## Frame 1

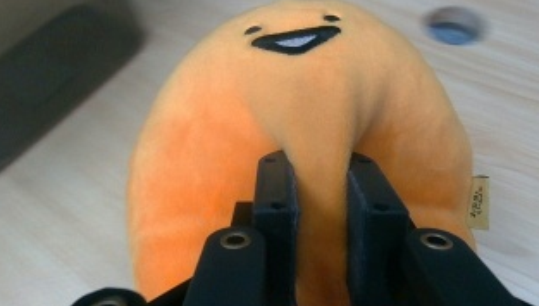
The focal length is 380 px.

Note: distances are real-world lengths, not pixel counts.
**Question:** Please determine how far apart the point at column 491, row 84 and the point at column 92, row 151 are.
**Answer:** About 31.4 cm apart.

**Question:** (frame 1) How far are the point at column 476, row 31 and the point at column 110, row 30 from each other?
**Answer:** I get 33.5 cm.

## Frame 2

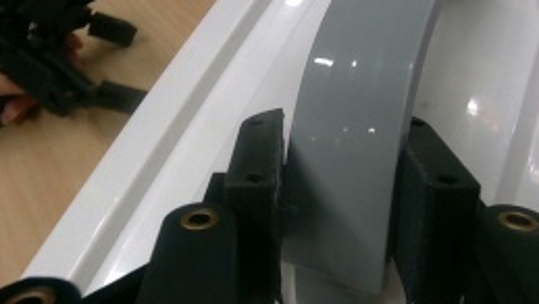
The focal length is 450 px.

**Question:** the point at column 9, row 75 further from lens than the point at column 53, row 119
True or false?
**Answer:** false

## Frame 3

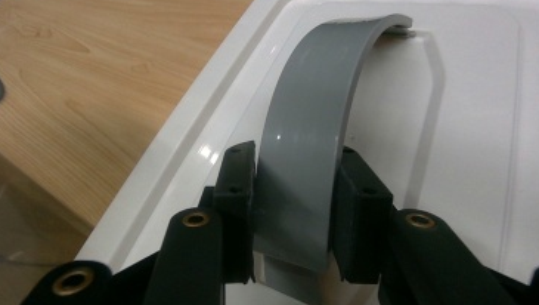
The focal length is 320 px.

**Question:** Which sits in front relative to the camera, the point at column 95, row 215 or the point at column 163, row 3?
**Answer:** The point at column 95, row 215 sits closer.

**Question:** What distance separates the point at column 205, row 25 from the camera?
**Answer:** About 29.0 cm from the camera.

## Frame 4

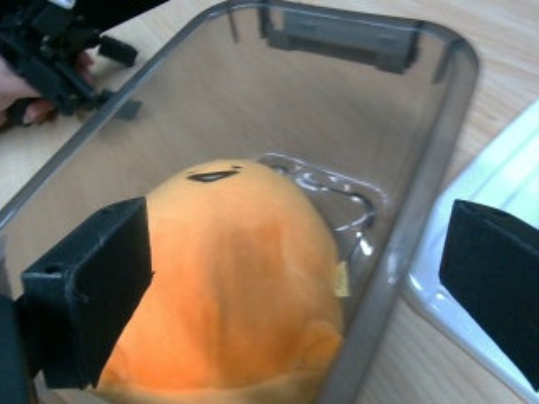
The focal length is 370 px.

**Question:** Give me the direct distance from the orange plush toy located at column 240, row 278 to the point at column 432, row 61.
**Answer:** approx 15.1 cm

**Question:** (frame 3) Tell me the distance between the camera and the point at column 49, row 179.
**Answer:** Estimated at 22.3 cm.

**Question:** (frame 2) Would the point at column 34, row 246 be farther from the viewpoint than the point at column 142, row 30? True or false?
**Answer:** false

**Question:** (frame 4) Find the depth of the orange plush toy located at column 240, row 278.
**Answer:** Around 16.0 cm.

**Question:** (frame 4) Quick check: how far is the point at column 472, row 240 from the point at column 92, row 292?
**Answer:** Straight line: 8.4 cm.

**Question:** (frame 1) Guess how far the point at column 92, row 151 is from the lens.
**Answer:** 29.7 cm or so.

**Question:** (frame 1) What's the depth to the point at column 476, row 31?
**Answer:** About 31.4 cm.

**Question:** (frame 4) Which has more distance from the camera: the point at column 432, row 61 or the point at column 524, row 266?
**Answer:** The point at column 432, row 61 is the farther one.

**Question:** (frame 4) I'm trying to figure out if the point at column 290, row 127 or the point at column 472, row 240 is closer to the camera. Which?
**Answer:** That's the point at column 472, row 240.

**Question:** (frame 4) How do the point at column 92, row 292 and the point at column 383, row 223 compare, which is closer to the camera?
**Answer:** The point at column 92, row 292 is the nearer one.

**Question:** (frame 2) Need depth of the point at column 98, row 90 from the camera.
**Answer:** The point at column 98, row 90 sits about 35.2 cm away.

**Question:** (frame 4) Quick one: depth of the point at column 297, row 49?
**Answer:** Roughly 23.9 cm.

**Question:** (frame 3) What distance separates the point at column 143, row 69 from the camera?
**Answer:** Close to 27.2 cm.

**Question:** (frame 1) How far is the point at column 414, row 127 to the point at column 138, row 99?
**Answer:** Close to 25.2 cm.

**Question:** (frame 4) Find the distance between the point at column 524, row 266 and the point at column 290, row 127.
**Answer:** I'd say 27.8 cm.

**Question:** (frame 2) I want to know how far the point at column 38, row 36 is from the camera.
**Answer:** Approximately 34.0 cm.

